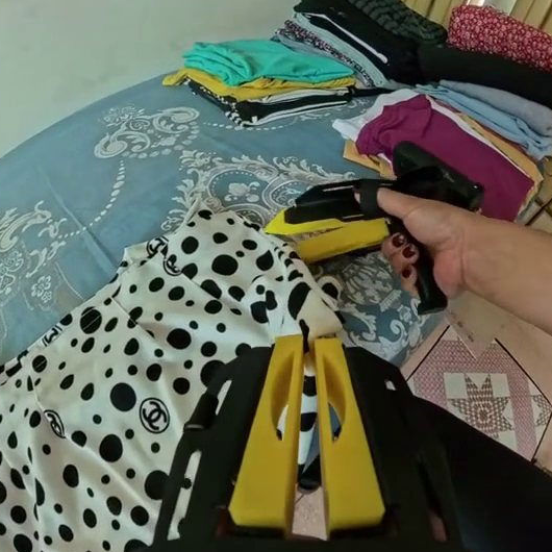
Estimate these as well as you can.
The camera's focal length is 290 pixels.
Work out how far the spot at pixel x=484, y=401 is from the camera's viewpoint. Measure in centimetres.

Close to 100.7 centimetres.

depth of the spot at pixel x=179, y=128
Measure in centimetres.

The depth is 76.0 centimetres.

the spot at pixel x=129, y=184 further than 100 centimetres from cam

no

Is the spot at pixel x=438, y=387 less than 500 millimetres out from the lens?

no

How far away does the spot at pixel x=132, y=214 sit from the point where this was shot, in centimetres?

That's 57.0 centimetres.

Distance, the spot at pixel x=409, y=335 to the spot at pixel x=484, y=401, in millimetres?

I'd say 974 millimetres.

